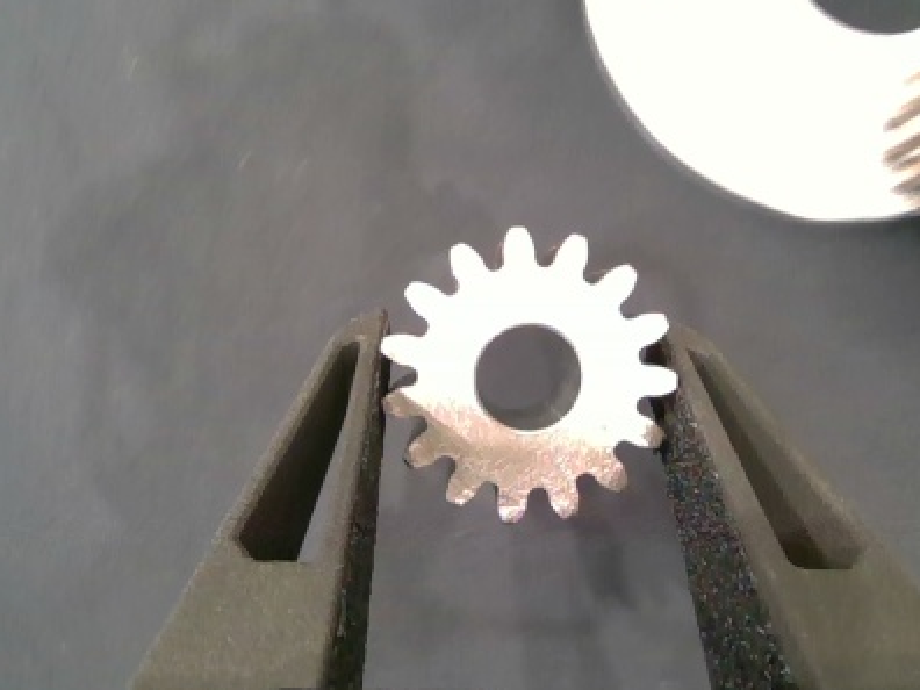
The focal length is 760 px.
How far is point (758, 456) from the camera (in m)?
0.10
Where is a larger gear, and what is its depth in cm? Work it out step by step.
Pixel: (526, 293)
Endpoints: (516, 228), (539, 485)
Size in pixels = √((539 − 516)² + (485 − 228)²) = 258 px
True size ≈ 3.7 cm
Distance = focal length × true size / size in pixels = 760 × 3.7 / 258 = 10.9 cm
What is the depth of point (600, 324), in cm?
10.7
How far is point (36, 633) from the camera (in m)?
0.21
